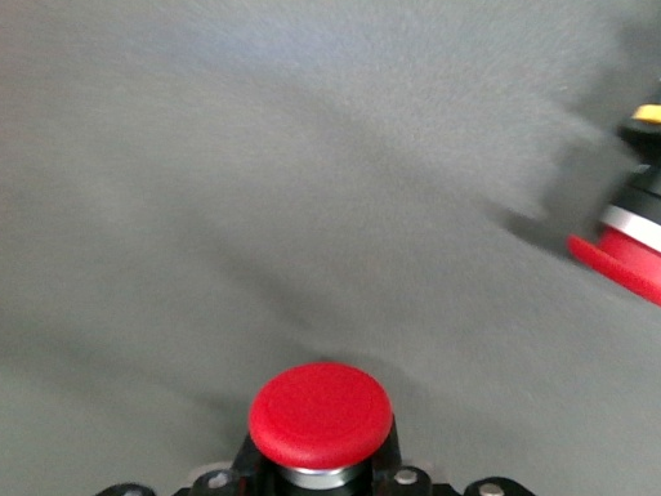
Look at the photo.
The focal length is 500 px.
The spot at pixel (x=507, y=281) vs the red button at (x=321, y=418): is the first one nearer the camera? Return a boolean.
false

